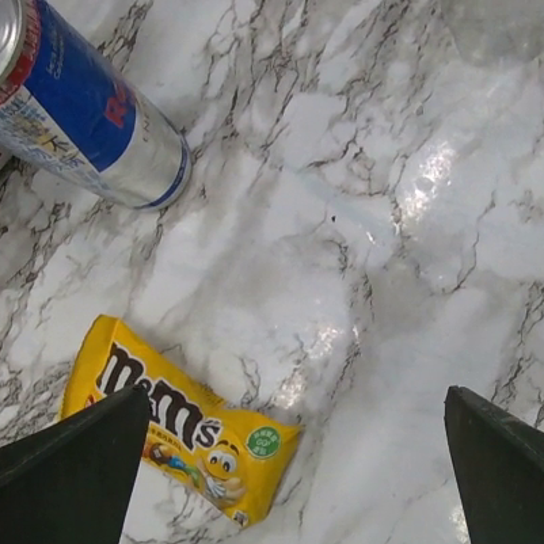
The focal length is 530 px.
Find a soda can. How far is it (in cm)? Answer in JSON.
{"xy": [2, 68], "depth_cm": 15.9}
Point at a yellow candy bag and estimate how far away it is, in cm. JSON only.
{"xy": [227, 453], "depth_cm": 24.9}
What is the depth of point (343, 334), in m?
0.273
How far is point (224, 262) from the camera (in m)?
0.284
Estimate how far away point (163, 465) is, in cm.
27.1
